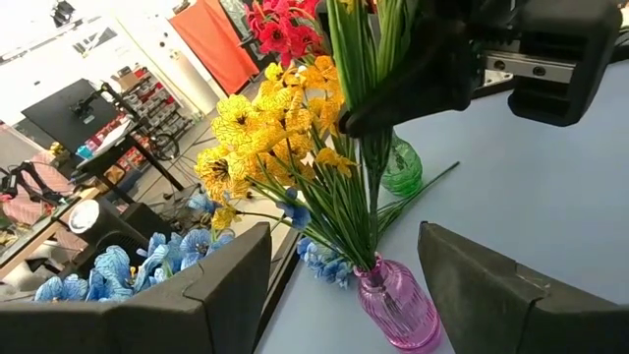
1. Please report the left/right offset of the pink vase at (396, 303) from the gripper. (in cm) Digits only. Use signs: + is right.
6
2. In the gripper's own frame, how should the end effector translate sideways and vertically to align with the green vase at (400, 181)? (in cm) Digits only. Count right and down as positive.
12, 12
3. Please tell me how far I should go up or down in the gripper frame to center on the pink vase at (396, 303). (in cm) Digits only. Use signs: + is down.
16
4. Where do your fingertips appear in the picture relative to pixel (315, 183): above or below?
below
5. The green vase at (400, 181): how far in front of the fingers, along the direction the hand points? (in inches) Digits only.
15
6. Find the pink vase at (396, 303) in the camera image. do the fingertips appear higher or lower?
higher
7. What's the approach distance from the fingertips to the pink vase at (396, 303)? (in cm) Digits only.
15
